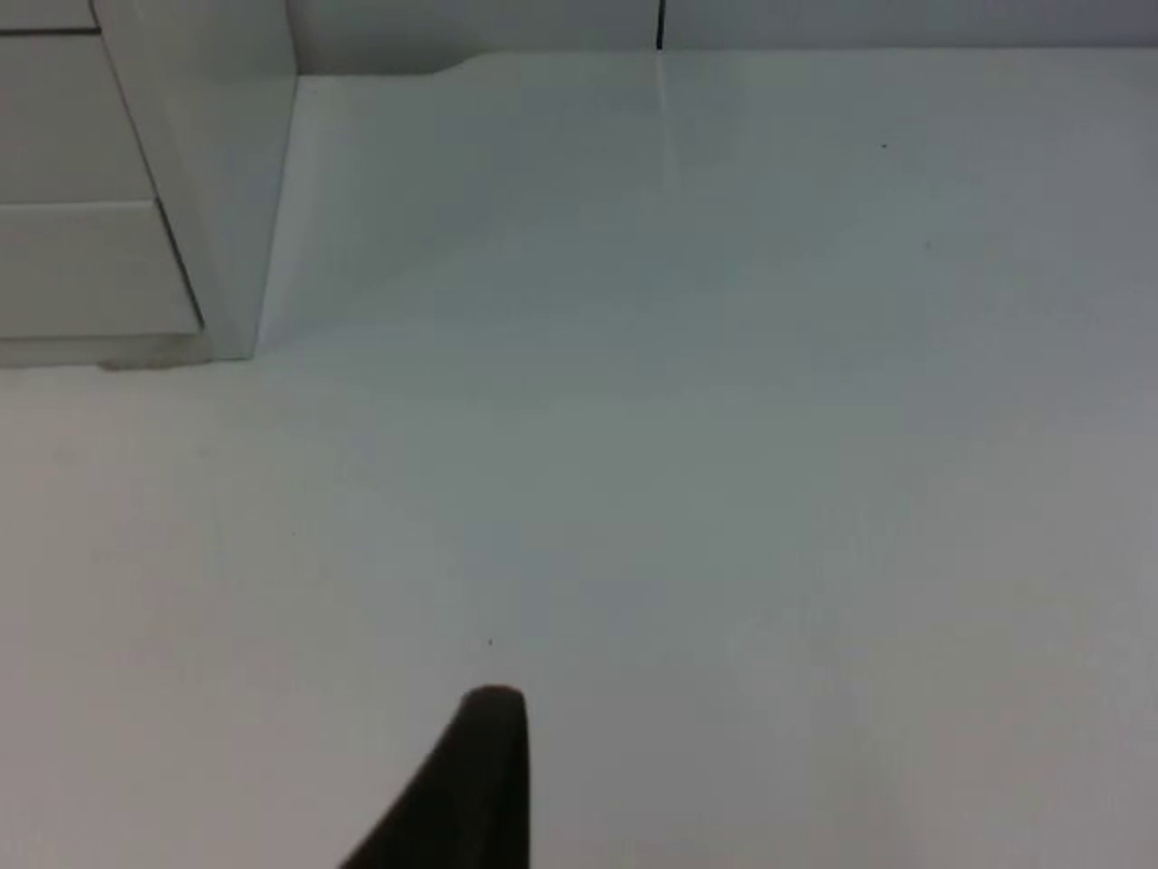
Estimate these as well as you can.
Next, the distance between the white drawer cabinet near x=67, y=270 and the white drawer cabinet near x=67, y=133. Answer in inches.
approx. 2.9 inches
